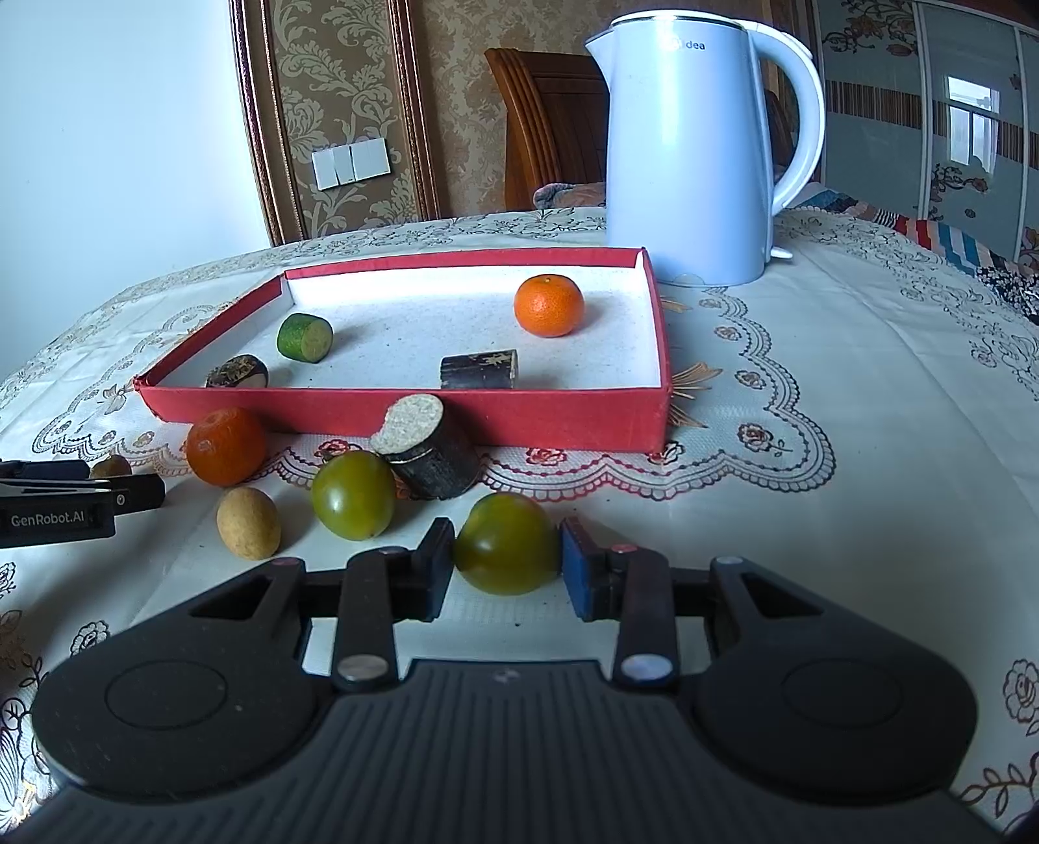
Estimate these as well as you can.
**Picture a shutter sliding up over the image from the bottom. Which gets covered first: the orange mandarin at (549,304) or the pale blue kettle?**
the orange mandarin

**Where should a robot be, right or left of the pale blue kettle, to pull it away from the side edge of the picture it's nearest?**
left

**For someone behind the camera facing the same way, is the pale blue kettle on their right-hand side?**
yes

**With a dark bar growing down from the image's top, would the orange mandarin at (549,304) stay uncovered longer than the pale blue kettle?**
yes

